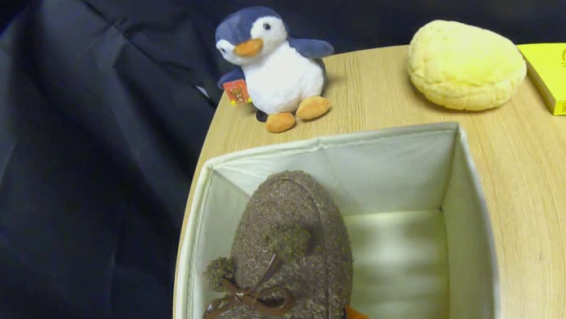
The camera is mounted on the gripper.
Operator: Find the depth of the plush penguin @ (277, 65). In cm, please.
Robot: about 37.8 cm
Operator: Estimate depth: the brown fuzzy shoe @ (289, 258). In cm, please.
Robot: about 12.4 cm
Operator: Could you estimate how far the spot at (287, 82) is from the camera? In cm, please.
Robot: about 39.0 cm
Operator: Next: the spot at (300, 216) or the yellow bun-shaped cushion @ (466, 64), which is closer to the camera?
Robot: the spot at (300, 216)
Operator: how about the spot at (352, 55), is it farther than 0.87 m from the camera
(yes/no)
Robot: no
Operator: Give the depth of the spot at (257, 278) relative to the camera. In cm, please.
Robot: about 12.0 cm
